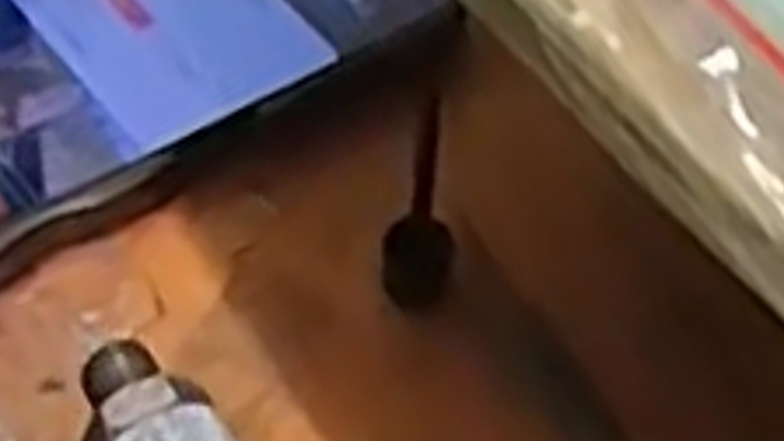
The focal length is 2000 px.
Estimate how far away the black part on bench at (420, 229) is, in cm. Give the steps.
Edges: (429, 91), (429, 311)
Real size ≈ 4.8 cm
Size in the image = 311 − 91 = 220 px
Depth = focal length × real size / size in the image = 2000 × 4.8 / 220 = 43.6 cm
